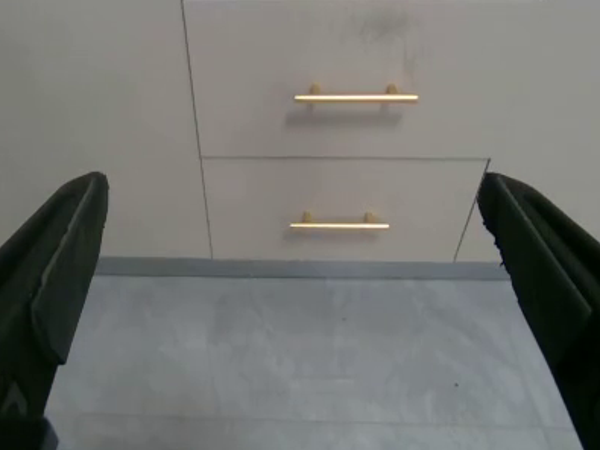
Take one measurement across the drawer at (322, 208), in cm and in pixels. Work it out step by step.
Real size ~ 39.5 cm
Edge pixels: (208, 208), (468, 210)
Size in pixels = sqrt((468 - 208)**2 + (210 - 208)**2) = 260 px
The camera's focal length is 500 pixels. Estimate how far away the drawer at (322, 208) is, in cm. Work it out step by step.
Depth = focal length * real size / size in pixels = 500 * 39.5 / 260 = 76.0 cm
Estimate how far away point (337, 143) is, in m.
0.668
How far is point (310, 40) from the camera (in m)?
0.568
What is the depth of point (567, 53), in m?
0.571
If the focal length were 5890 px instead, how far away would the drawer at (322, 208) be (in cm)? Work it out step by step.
Depth = focal length * real size / size in pixels = 5890 * 39.5 / 260 = 894.8 cm
